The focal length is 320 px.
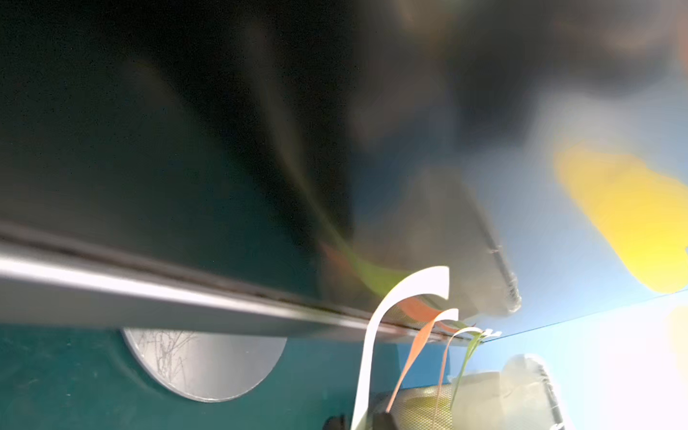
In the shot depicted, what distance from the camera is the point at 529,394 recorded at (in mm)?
353

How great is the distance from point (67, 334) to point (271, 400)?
0.196 metres

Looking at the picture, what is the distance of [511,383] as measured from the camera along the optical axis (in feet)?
1.207

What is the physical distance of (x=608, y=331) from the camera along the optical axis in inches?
23.34

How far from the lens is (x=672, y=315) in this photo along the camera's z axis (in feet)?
1.813

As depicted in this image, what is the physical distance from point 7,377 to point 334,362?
1.118ft

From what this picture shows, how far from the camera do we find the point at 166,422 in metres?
0.232

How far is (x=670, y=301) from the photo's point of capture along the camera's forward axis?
55.8 cm

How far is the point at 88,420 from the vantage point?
19.4 cm

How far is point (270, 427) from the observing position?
31.9 cm

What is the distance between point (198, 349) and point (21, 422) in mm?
100

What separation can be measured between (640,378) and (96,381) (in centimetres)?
80.4

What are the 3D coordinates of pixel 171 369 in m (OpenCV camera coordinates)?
(-0.121, 0.103, 0.233)

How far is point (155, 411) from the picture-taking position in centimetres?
22.7

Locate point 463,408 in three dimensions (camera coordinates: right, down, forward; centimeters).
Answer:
(14.8, 22.3, 38.1)

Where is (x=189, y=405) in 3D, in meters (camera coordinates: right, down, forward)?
(-0.117, 0.136, 0.250)
